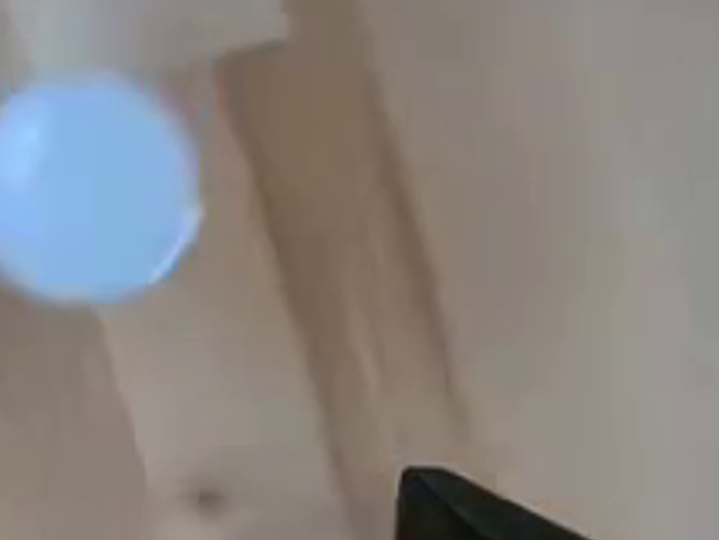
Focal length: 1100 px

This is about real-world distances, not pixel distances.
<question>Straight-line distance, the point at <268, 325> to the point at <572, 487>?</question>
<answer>About 60 mm apart.</answer>
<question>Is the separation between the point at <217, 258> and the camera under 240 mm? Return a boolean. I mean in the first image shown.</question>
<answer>True</answer>
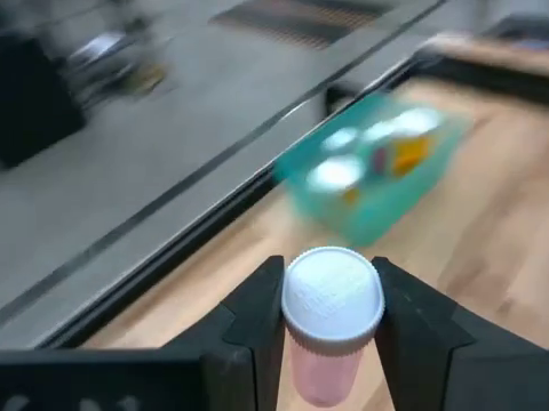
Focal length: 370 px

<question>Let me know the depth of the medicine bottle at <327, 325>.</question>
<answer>It's 83 mm away.</answer>
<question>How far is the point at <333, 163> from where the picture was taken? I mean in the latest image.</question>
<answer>The camera is 373 mm from the point at <333, 163>.</answer>
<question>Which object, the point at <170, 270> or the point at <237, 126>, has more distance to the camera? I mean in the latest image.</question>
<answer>I think the point at <237, 126>.</answer>
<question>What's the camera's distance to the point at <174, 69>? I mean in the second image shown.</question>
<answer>The camera is 2824 mm from the point at <174, 69>.</answer>
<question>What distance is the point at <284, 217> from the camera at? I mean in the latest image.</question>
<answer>Depth: 425 mm.</answer>
